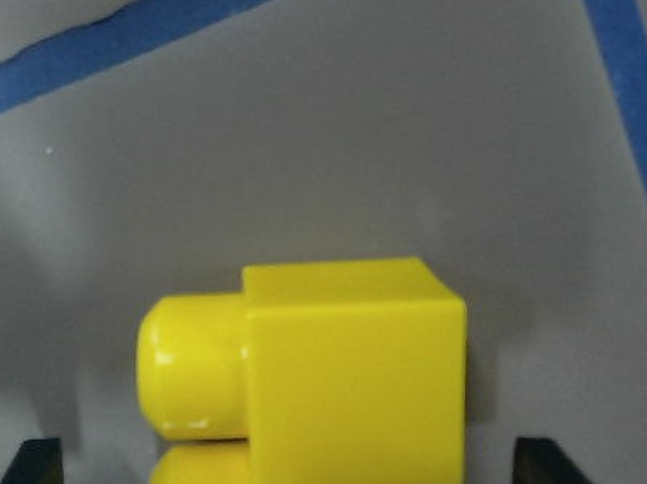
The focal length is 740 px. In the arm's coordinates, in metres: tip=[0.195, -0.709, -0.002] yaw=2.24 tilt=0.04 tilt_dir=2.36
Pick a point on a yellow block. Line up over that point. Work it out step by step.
Yellow block: pixel (329, 366)
Going straight down, the gripper lands at: (292, 450)
Error right in the picture ≈ 0.004 m
Error up in the picture ≈ 0.029 m
Picture right, in the arm's axes = (cos(yaw), sin(yaw)) = (cos(2.24), sin(2.24)) = (-0.620, 0.784)
Picture up, in the arm's axes = (-sin(yaw), cos(yaw)) = (-0.784, -0.620)
Move = error right × picture right + error up × picture up = 0.004 × (-0.620, 0.784) + 0.029 × (-0.784, -0.620) = (-0.025, -0.015) m
Target = tip + move = (0.195, -0.709) + (-0.025, -0.015) = (0.170, -0.724) m
Distance to move = √((-0.025)² + (-0.015)²) = 0.029 m
Lined up already (within 0.02 m)? 0.029 ≥ 0.02, so no
